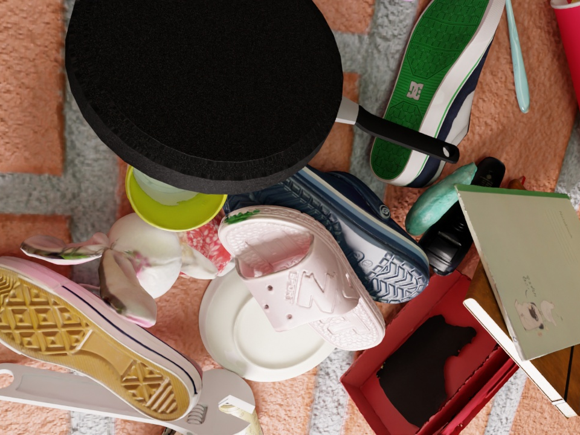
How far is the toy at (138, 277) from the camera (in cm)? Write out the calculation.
Edge pixels: (41, 259), (219, 219)
True span across the view ≈ 17.0 cm
Apparent span = √((219 - 41)² + (259 - 219)²) = 182 px
Focal length ≈ 550 px
Depth = focal length × true span / apparent span = 550 × 17.0 / 182 = 51.4 cm
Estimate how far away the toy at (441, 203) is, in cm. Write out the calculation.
Edge pixels: (406, 230), (474, 163)
True span across the view ≈ 10.5 cm
Apparent span = √((474 - 406)² + (230 - 163)²) = 95 px
Depth = focal length × true span / apparent span = 550 × 10.5 / 95 = 60.8 cm
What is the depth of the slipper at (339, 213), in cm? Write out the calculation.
Edge pixels: (228, 195), (409, 299)
True span across the view ≈ 21.8 cm
Apparent span = √((409 - 228)² + (299 - 195)²) = 209 px
Depth = focal length × true span / apparent span = 550 × 21.8 / 209 = 57.4 cm
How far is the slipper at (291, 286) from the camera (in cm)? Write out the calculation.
Edge pixels: (254, 205), (345, 350)
True span across the view ≈ 16.9 cm
Apparent span = √((345 - 254)² + (350 - 205)²) = 171 px
Depth = focal length × true span / apparent span = 550 × 16.9 / 171 = 54.4 cm
